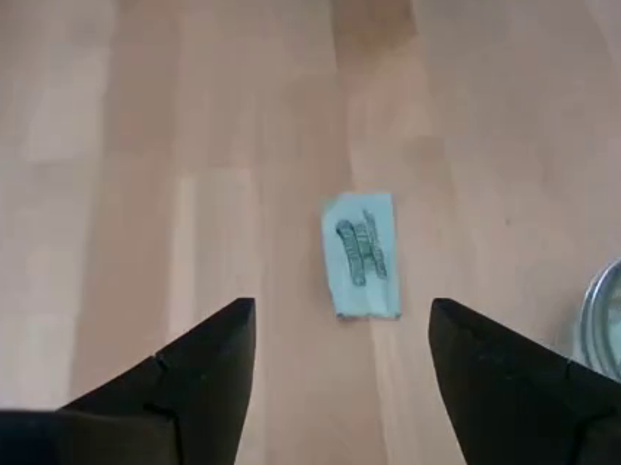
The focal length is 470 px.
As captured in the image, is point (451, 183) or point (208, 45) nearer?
point (451, 183)

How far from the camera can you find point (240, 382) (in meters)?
0.09

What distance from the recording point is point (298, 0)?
0.954ft

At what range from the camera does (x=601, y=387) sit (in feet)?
0.22

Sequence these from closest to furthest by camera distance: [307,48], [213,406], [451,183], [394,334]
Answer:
[213,406]
[394,334]
[451,183]
[307,48]

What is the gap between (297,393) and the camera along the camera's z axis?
200mm

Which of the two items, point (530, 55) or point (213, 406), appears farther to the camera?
point (530, 55)

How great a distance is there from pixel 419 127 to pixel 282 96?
7.7 centimetres

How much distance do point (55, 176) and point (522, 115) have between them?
0.25m

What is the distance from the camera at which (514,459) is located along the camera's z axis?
72 millimetres

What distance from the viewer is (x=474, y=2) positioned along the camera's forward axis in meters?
0.28

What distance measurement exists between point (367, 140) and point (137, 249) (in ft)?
0.43

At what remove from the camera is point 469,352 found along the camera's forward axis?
86mm

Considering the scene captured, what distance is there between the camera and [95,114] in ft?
0.89

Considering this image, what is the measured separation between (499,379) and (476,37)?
240mm

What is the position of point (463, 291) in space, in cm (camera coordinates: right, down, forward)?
(6.7, 2.6, 21.1)

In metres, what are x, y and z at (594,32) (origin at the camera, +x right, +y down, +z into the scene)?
(0.152, -0.107, 0.259)

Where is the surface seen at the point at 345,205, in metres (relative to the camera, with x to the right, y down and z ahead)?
(0.017, -0.013, 0.230)

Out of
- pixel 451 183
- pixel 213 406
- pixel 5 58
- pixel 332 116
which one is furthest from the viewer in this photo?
pixel 5 58

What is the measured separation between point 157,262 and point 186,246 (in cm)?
1.6

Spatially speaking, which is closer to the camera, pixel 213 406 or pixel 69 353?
pixel 213 406

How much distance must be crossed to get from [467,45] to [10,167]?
0.27 meters

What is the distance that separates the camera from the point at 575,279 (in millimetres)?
208
